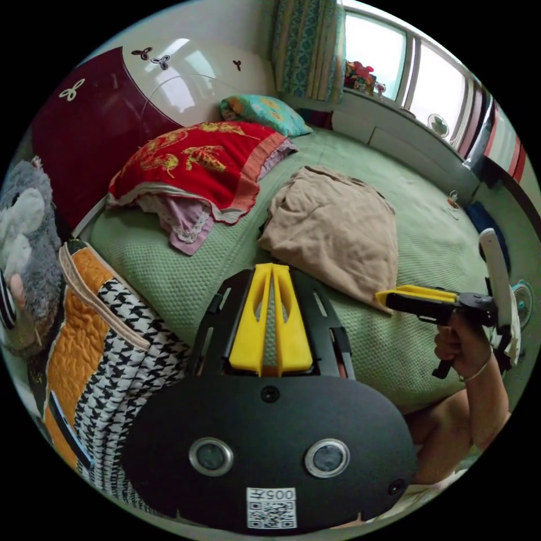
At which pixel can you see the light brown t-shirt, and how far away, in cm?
(332, 231), 33.2 cm

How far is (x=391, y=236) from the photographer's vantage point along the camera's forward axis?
1.237ft

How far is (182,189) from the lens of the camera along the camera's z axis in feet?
1.015

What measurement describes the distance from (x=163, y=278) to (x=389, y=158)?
2.007 meters

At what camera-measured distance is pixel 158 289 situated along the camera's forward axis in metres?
0.264

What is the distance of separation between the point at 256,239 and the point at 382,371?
0.404 meters

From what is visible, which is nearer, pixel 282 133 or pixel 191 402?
pixel 191 402

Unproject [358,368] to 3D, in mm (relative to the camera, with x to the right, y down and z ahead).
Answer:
(168, 184, 249)

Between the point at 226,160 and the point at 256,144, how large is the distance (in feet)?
0.624

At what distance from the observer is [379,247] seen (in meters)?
0.341

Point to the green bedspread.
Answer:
(428, 254)

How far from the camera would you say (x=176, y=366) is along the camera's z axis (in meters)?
0.293

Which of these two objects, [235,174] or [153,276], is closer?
[153,276]

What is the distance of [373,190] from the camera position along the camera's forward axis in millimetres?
464

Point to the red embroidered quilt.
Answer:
(196, 158)

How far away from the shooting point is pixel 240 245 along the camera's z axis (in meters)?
0.337

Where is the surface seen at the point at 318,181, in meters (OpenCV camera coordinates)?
(0.135, -0.273, 0.410)

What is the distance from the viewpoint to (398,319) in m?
0.295

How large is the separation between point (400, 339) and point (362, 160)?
3.602ft

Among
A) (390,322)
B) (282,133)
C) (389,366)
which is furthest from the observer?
(282,133)

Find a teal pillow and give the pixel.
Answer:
[265, 112]
